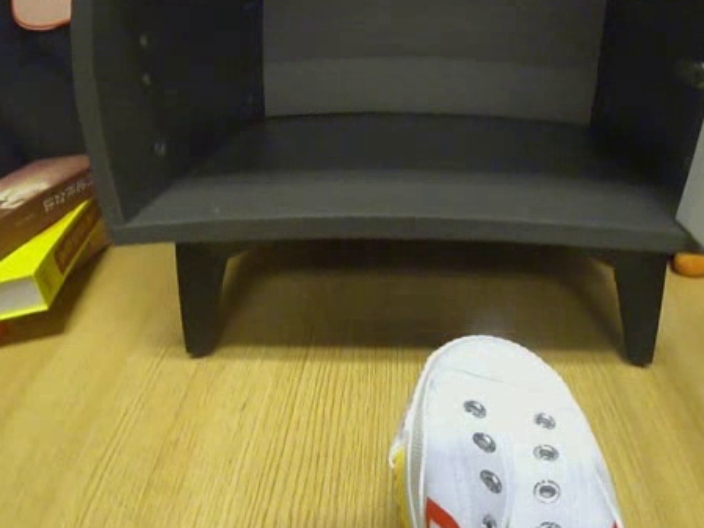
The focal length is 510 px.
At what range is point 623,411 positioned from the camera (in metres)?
0.302

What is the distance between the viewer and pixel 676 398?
30.8cm

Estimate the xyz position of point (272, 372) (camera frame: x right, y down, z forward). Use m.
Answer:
(-0.057, 0.084, 0.349)

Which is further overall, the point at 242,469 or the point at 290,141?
the point at 290,141

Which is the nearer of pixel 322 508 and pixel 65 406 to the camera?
pixel 322 508

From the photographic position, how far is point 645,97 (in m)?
0.340

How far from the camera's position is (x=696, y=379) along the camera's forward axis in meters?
0.322

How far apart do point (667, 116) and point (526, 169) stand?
11.6 cm

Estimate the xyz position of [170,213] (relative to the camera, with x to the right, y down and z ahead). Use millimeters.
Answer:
(-108, -38, 294)

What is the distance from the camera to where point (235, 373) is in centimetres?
34.8

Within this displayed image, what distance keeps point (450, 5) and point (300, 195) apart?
30.7 centimetres

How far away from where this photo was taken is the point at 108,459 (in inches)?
10.93

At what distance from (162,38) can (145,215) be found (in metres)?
0.141

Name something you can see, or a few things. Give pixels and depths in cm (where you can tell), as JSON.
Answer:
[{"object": "wooden table", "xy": [96, 517], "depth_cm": 23.8}, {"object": "grey shoe cabinet", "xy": [402, 204], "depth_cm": 27.9}, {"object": "white canvas shoe", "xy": [519, 486]}]

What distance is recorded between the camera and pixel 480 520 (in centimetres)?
13.1

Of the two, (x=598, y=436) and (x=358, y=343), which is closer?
(x=598, y=436)

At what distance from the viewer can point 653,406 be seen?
303 mm

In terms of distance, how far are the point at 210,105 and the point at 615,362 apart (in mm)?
398
